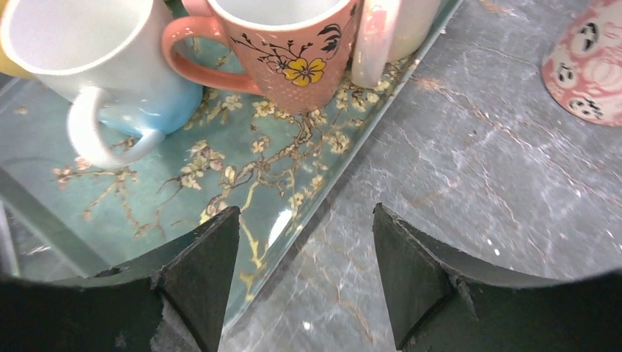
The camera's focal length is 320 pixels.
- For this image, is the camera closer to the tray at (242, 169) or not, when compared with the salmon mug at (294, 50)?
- nope
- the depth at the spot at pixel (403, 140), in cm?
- The depth is 23.7 cm.
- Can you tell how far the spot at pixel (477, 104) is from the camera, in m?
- 0.243 m.
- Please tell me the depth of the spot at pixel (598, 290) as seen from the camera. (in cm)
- 3.7 cm or so.
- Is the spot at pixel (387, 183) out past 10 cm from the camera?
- yep
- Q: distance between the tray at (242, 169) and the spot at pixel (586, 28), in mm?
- Close to 247 mm.
